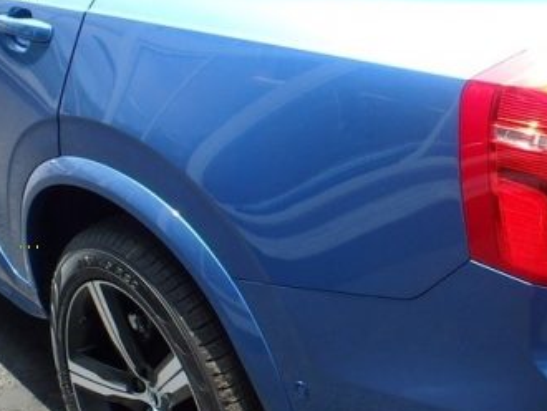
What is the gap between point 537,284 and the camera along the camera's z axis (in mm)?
1353

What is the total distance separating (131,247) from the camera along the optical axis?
204cm

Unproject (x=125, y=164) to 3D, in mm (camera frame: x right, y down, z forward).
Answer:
(-305, -85, 1958)

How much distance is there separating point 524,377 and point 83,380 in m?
1.34

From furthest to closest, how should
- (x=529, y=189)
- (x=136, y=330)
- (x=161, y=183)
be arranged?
(x=136, y=330) > (x=161, y=183) > (x=529, y=189)

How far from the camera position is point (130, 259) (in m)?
2.03

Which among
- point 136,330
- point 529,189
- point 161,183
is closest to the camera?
point 529,189

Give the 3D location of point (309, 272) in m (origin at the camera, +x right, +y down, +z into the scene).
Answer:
(0.06, 0.12, 1.61)

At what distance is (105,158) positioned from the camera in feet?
6.63

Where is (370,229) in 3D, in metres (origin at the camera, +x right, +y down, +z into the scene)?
(0.16, 0.04, 1.51)

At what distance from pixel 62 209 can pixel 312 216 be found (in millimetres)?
1035

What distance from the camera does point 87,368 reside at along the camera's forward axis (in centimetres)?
241

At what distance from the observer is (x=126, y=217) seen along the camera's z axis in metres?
2.12

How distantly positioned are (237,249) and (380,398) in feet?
1.23

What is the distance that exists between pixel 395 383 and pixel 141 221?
0.66 metres

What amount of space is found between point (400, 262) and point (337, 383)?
0.93 ft

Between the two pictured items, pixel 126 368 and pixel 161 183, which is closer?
pixel 161 183

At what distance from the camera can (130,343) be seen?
223 centimetres

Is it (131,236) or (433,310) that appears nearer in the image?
(433,310)

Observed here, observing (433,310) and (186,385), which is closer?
(433,310)

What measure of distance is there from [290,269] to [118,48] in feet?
2.12

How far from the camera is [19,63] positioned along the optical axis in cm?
229

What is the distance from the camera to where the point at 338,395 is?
1.64 metres
